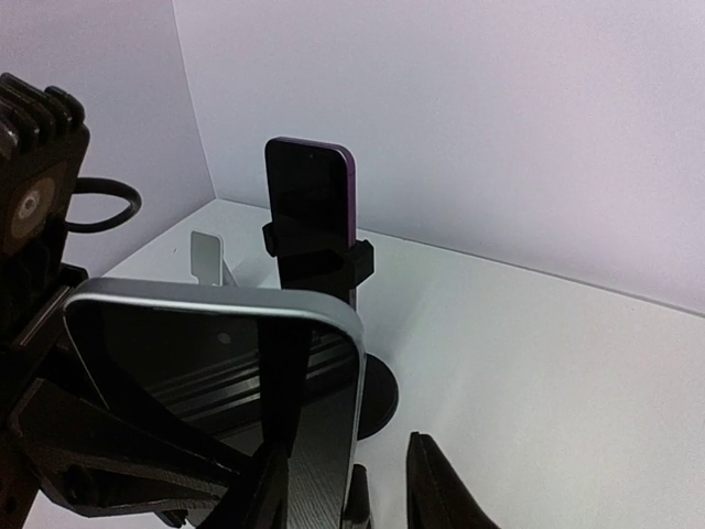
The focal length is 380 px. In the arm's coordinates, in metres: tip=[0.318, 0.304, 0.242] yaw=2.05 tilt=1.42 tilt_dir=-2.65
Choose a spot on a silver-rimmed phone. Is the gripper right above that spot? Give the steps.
Silver-rimmed phone: at (221, 376)
Where the gripper would land: (342, 458)
Offset right in the image ≈ -0.025 m
Offset up in the image ≈ 0.008 m
Image right, in the arm's axes = (cos(yaw), sin(yaw)) = (cos(2.05), sin(2.05)) = (-0.461, 0.887)
Image up, in the arm's axes = (-sin(yaw), cos(yaw)) = (-0.887, -0.461)
Move = offset right × image right + offset up × image up = -0.025 × (-0.461, 0.887) + 0.008 × (-0.887, -0.461) = (0.004, -0.026) m
Goal = tip + move = (0.318, 0.304) + (0.004, -0.026) = (0.322, 0.278) m
Distance to move = √(0.004² + (-0.026)²) = 0.026 m
Lined up (within 0.02 m)? 0.026 ≥ 0.02, so no
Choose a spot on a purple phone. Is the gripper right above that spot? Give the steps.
Purple phone: at (311, 198)
Where the gripper would land: (342, 458)
Offset right in the image ≈ -0.020 m
Offset up in the image ≈ 0.175 m
Image right, in the arm's axes = (cos(yaw), sin(yaw)) = (cos(2.05), sin(2.05)) = (-0.461, 0.887)
Image up, in the arm's axes = (-sin(yaw), cos(yaw)) = (-0.887, -0.461)
Move = offset right × image right + offset up × image up = -0.020 × (-0.461, 0.887) + 0.175 × (-0.887, -0.461) = (-0.146, -0.098) m
Goal = tip + move = (0.318, 0.304) + (-0.146, -0.098) = (0.172, 0.206) m
Distance to move = √((-0.146)² + (-0.098)²) = 0.176 m
Lined up (within 0.02 m)? 0.176 ≥ 0.02, so no
